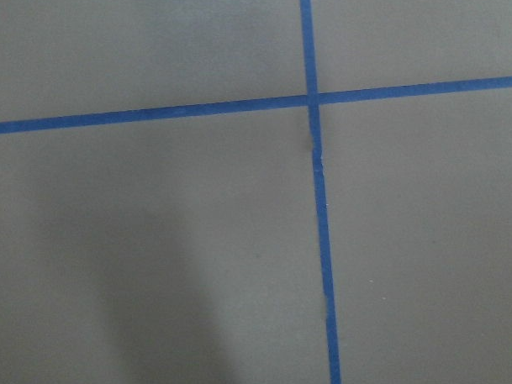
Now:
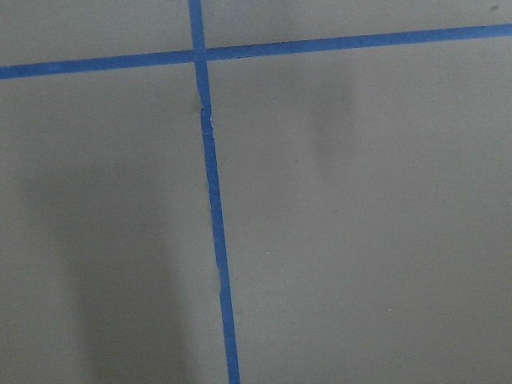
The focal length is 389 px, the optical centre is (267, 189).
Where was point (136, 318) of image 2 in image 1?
[249, 342]
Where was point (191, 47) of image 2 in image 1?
[305, 92]
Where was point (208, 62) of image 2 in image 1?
[320, 106]
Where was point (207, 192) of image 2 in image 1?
[316, 225]
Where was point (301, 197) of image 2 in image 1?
[403, 229]
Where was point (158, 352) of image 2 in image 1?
[268, 375]
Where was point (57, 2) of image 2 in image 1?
[185, 52]
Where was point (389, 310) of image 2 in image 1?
[483, 336]
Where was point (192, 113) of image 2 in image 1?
[305, 153]
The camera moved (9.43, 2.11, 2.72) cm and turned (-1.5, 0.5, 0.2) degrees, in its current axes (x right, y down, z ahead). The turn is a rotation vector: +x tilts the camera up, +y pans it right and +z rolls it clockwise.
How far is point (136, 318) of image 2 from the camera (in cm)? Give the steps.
Match in image 1: (249, 342)
Lens distortion: small
With the camera's turn undone = (249, 342) rotated by (1.5, -0.5, -0.2) degrees = (246, 330)
Shift in x = 246 - 136 = 110 px
Pixels from centre = 246 - 267 = -21 px
Depth = (focal length * move right - pixels from centre * move ahead) / shift = (389 * 9.43 - (-21) * 2.72) / 110 = (3668.27 - (-57.12)) / 110 = 3725.39 / 110 = 33.9 cm
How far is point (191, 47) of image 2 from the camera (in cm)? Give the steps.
Match in image 1: (305, 92)
Lens distortion: small
With the camera's turn undone = (305, 92) rotated by (1.5, -0.5, -0.2) degrees = (301, 81)
Shift in x = 301 - 191 = 110 px
Pixels from centre = 301 - 267 = 34 px
Depth = (focal length * move right - pixels from centre * move ahead) / shift = (389 * 9.43 - 34 * 2.72) / 110 = (3668.27 - 92.48) / 110 = 3575.79 / 110 = 32.5 cm
